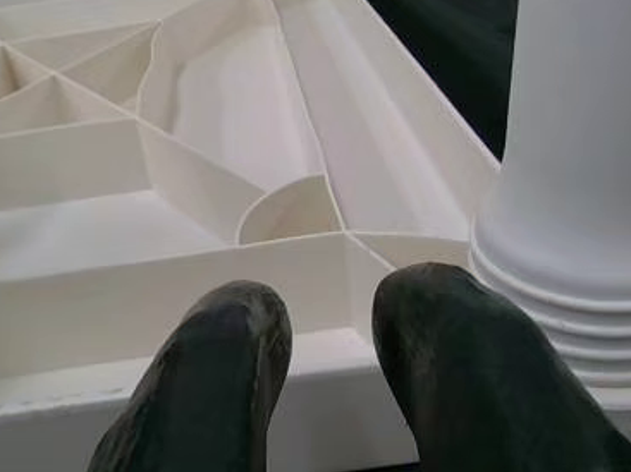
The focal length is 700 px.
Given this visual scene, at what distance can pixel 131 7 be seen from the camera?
1.747 feet

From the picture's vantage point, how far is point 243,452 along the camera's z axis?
0.063 metres

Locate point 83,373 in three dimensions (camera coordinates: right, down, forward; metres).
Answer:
(-0.067, 0.039, 0.196)

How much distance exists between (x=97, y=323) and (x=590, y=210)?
0.132 m

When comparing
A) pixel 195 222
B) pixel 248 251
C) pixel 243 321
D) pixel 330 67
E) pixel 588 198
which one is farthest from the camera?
pixel 330 67

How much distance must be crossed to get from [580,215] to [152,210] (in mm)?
194

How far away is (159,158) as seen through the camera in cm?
27.8

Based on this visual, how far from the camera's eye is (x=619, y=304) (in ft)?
0.400

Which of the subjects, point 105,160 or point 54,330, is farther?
point 105,160

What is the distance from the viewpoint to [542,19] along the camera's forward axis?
11.3cm

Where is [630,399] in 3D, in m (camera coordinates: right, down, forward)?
(0.057, 0.030, 0.129)

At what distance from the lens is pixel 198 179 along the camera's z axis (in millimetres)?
257

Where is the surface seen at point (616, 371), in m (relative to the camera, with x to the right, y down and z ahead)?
(0.054, 0.025, 0.130)

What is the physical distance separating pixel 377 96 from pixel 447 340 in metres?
0.297

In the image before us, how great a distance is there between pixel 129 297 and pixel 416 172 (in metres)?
0.141

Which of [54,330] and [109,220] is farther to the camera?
[109,220]

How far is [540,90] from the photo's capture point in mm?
117

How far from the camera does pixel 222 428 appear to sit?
0.209 feet

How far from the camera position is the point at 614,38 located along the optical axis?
106 mm

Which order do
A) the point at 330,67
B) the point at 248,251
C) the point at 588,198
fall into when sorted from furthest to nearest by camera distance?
1. the point at 330,67
2. the point at 248,251
3. the point at 588,198

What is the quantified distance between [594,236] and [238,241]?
103 millimetres

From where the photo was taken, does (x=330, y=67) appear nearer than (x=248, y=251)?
No

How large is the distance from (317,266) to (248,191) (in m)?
0.053
